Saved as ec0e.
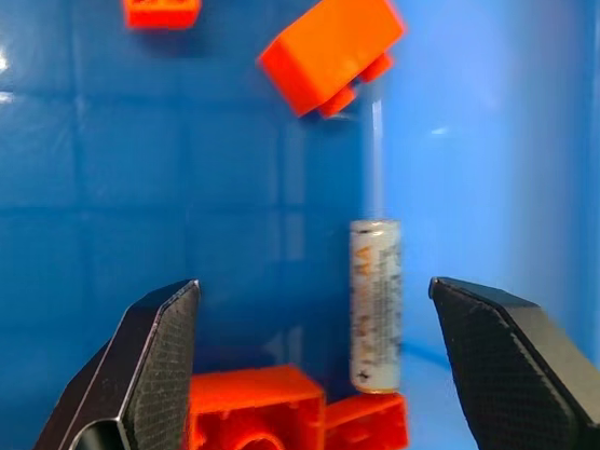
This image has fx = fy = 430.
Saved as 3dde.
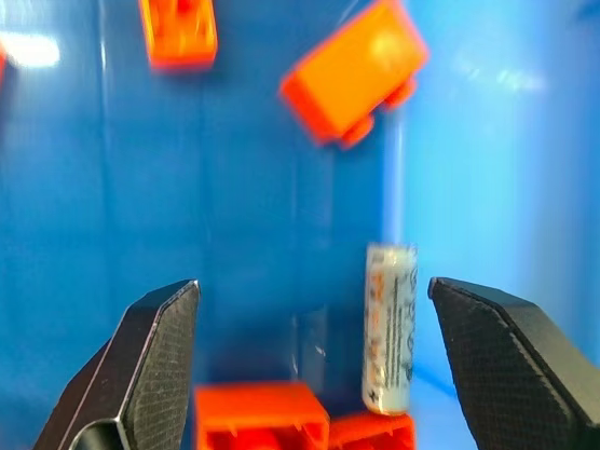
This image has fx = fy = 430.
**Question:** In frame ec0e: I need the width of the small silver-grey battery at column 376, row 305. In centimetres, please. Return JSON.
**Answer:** {"result_cm": 1.4}

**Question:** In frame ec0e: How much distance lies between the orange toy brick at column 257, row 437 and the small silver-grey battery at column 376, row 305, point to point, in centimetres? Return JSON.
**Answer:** {"result_cm": 4.7}

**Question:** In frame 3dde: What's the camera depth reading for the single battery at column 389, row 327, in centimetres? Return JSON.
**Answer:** {"result_cm": 12.1}

